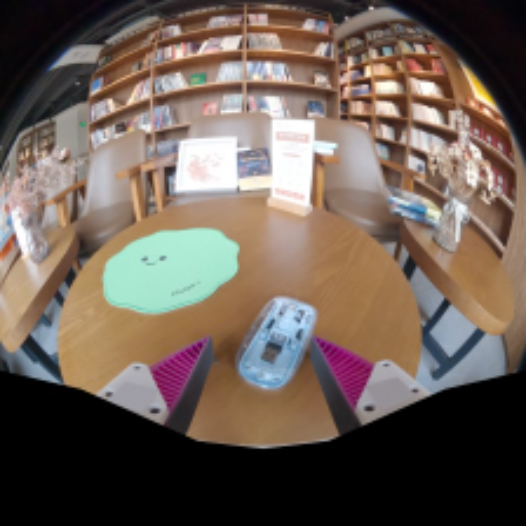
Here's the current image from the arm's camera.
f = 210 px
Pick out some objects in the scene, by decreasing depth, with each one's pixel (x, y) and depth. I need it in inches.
dark blue book: [315, 109], 61.8 in
brown leather chair: [355, 189], 40.1 in
brown leather chair: [250, 130], 36.2 in
dark blue book: [252, 165], 35.6 in
white framed picture: [205, 165], 35.0 in
brown leather chair: [109, 207], 33.7 in
white sign with wooden base: [292, 139], 15.1 in
green mouse pad: [163, 271], 11.7 in

